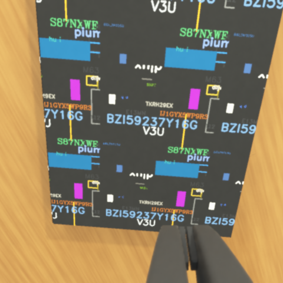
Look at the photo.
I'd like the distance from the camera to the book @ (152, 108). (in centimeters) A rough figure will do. 17
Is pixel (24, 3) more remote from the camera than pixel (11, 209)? no
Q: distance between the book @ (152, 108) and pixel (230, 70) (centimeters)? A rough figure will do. 5
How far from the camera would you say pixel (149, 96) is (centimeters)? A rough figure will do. 16
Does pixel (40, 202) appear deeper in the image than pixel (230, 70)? yes
